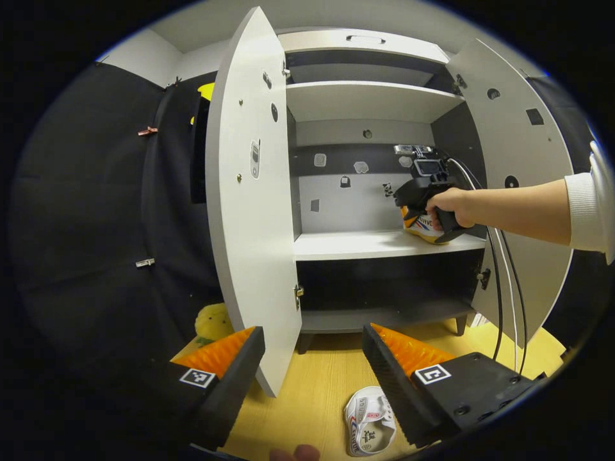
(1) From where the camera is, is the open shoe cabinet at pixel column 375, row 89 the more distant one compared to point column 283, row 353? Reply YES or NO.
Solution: YES
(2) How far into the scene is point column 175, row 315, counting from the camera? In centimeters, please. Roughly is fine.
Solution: About 79 centimeters
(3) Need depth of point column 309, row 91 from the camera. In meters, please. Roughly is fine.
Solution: About 0.40 meters
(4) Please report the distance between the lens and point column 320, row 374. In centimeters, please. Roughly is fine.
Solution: About 37 centimeters
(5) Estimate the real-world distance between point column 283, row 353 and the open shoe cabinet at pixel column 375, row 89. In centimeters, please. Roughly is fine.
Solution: About 68 centimeters
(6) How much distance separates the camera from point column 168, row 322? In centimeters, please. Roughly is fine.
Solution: About 75 centimeters
